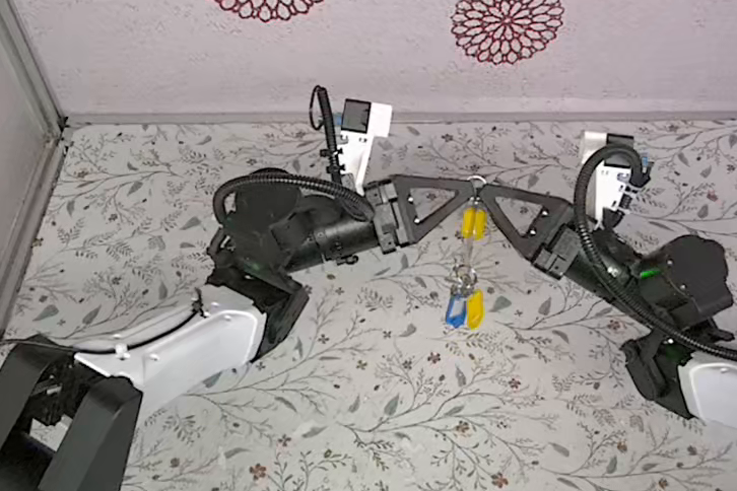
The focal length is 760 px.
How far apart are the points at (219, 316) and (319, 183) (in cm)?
14.4
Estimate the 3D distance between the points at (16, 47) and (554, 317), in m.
0.878
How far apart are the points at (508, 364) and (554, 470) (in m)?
0.139
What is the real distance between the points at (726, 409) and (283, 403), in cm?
51.9
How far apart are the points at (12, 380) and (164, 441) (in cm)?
45.4
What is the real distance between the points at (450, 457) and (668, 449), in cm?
25.9
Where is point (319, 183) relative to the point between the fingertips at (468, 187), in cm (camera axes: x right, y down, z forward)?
-13.2, -0.2, -16.2
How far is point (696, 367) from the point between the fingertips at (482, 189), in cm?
24.5
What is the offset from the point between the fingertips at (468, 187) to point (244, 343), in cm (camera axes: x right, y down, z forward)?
-20.0, 13.2, -9.7
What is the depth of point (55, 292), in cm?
102.9
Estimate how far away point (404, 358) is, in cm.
96.7
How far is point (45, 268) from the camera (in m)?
1.058
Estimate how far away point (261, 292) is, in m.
0.672
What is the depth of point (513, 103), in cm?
127.7
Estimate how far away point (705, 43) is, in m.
1.180
